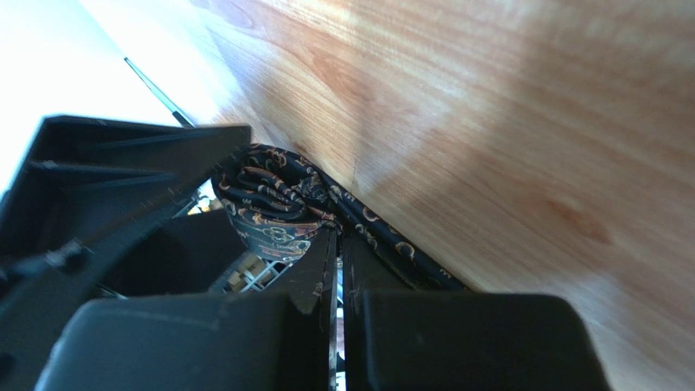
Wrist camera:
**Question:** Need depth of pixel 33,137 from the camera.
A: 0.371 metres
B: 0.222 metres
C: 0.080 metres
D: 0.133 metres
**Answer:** D

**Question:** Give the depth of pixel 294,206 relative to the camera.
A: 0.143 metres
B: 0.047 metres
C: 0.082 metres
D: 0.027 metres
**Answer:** A

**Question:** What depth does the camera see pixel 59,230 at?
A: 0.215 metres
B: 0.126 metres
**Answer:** B

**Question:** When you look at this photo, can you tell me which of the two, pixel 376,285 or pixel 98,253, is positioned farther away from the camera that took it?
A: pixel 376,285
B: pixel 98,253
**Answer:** B

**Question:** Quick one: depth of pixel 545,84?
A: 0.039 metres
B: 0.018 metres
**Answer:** A

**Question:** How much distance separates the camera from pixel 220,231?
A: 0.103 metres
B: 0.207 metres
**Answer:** B

